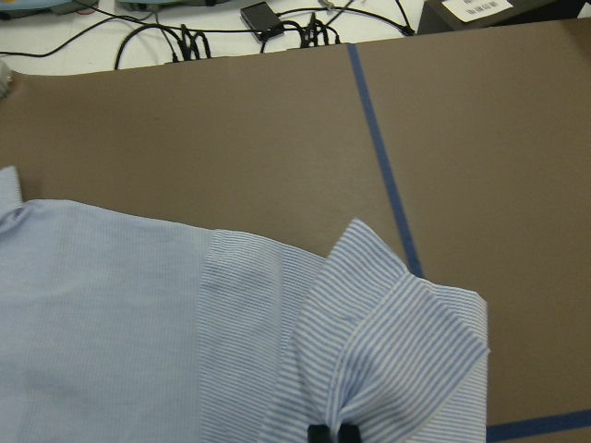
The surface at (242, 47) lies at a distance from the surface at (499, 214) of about 44.9 centimetres.
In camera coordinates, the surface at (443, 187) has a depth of 39.2 centimetres.
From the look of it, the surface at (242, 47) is 64.0 centimetres from the camera.
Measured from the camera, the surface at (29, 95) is 45.0 centimetres away.
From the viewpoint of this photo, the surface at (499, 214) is 37.7 centimetres away.
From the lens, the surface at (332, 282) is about 19.8 centimetres away.
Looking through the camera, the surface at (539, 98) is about 44.6 centimetres away.
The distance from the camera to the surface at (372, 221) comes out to 37.5 centimetres.
